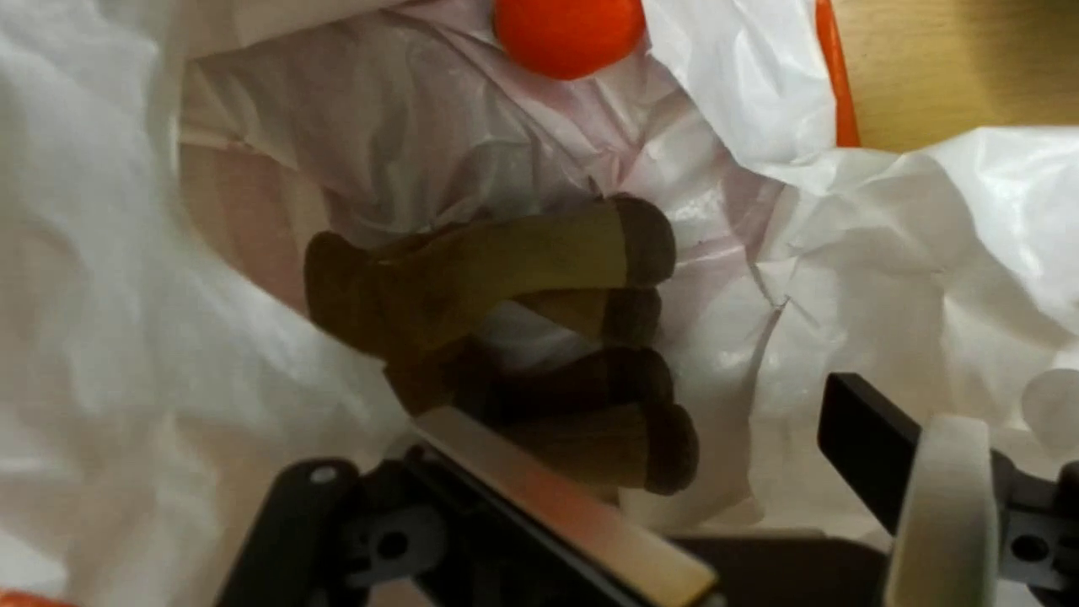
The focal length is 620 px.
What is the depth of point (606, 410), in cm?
22.4
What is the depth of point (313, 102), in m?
0.211
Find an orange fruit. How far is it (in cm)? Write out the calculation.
Pixel: (563, 36)
Edges: (499, 40), (639, 40)
Size in the image = 639 - 499 = 140 px
Physical size ≈ 4.1 cm
Distance = focal length · physical size / size in the image = 620 · 4.1 / 140 = 18.2 cm
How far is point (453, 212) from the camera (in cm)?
22.3
